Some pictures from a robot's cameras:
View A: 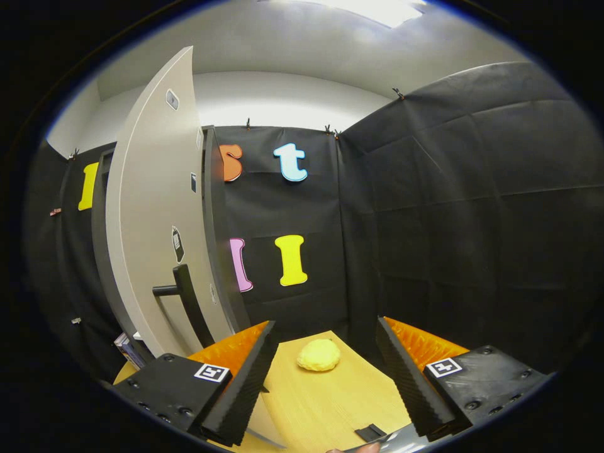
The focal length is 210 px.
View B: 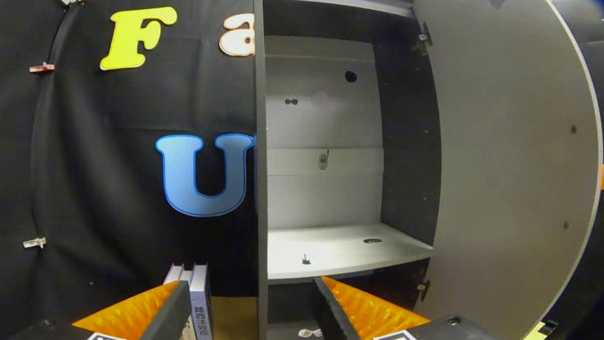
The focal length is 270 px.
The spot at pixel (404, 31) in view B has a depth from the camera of 0.525 metres.
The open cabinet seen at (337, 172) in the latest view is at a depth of 0.715 metres.
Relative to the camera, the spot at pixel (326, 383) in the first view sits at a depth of 0.416 metres.
